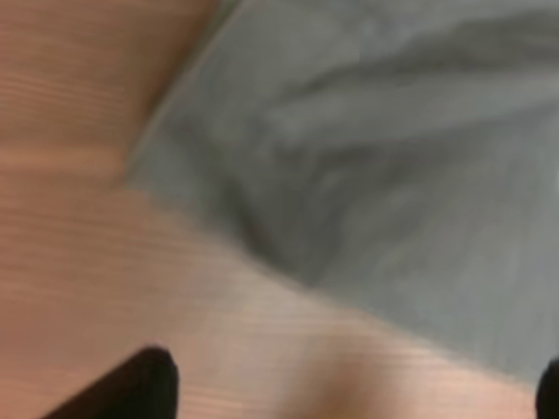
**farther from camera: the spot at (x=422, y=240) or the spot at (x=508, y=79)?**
spot at (x=422, y=240)

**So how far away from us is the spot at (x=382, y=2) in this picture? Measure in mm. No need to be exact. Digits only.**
217

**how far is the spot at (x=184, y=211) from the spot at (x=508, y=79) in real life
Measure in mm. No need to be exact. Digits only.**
148

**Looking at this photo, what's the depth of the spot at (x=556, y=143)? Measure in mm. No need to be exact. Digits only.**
228

